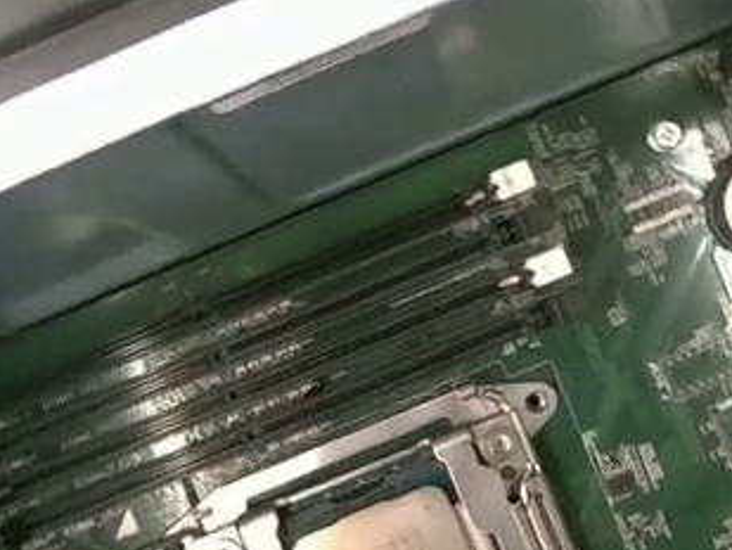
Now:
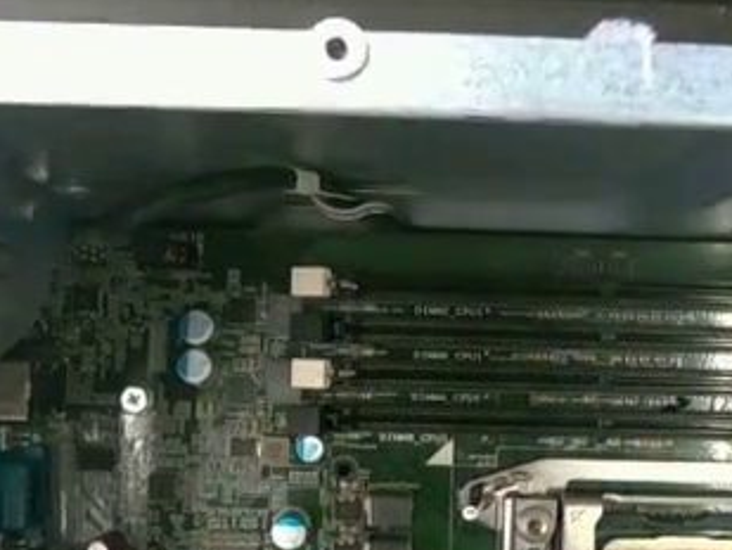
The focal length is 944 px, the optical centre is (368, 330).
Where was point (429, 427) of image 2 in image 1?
[104, 505]
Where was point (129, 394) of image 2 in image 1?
out of view
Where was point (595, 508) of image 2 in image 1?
[269, 518]
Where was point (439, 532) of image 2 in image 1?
out of view
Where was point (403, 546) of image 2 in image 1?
out of view
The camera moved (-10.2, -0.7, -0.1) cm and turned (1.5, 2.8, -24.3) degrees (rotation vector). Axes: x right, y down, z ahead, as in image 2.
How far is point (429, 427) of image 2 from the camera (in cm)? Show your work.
Same point in image 1: (104, 505)
Lens distortion: small
Without the rotation = (104, 505) rotated by (-1.5, -2.8, 24.3) degrees = (-1, 396)
Parallax in x = -1 - 429 = -430 px
Pixels from centre = -1 - 368 = -369 px
Depth = (focal length * move right - pixels from centre * move ahead) / parallax = (944 * (-10.2) - (-369) * (-0.1)) / (-430) = (-9628.8 - 36.9) / (-430) = -9665.7 / (-430) = 22.5 cm
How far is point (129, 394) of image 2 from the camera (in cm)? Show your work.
Same point in image 1: out of view, so can't triangulate
Depth by eye: about 22.0 cm
